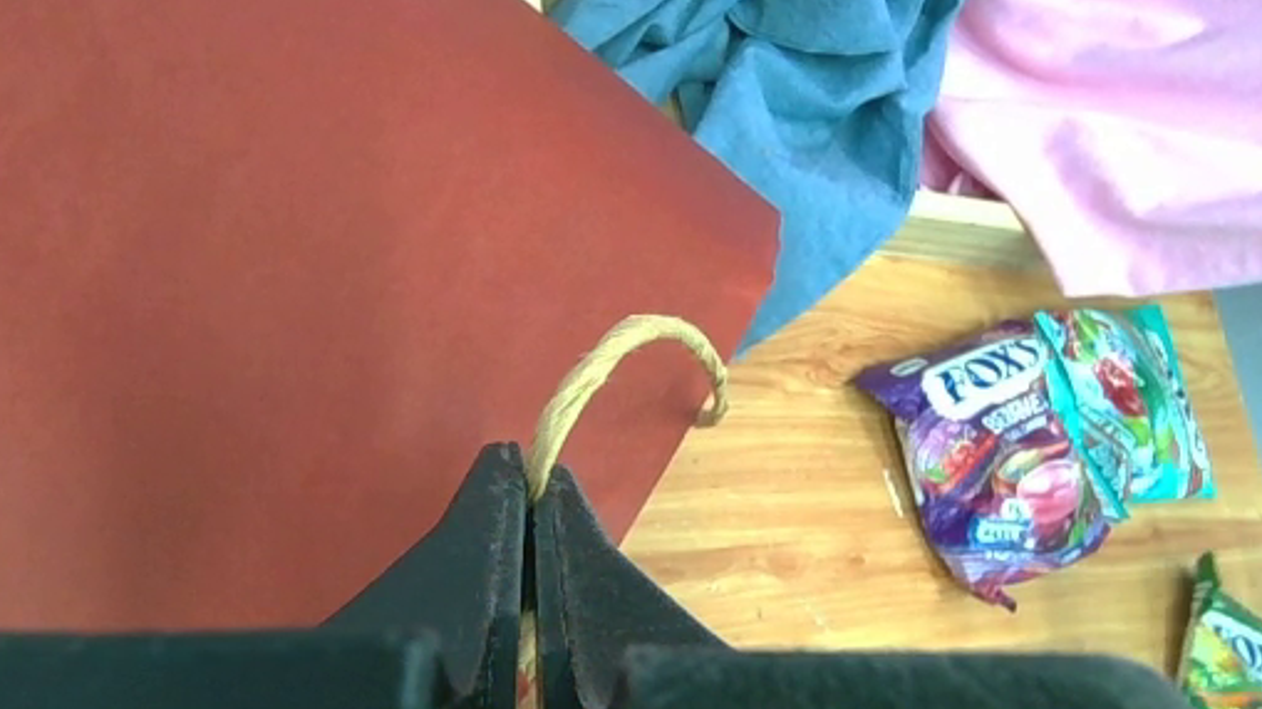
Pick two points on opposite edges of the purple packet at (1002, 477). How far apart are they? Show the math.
Real span: about 12.9 cm
Endpoints: (943, 347), (1045, 570)
Span in the image = sqrt((1045 - 943)^2 + (570 - 347)^2) = 245 px
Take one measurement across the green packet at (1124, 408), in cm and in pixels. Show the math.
Real span: about 12.2 cm
Endpoints: (1094, 312), (1153, 501)
Span in the image = sqrt((1153 - 1094)^2 + (501 - 312)^2) = 198 px
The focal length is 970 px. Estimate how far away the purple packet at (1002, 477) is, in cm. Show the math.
Distance from the camera = focal length * real span / span in the image = 970 * 12.9 / 245 = 51.1 cm
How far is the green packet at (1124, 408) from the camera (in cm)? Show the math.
Distance from the camera = focal length * real span / span in the image = 970 * 12.2 / 198 = 59.8 cm
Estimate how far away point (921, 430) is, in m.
0.504
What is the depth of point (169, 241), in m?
0.217
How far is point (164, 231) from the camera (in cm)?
21.7
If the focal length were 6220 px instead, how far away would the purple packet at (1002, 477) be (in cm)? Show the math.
Distance from the camera = focal length * real span / span in the image = 6220 * 12.9 / 245 = 327.5 cm
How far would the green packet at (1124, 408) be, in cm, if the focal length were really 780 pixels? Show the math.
Distance from the camera = focal length * real span / span in the image = 780 * 12.2 / 198 = 48.1 cm
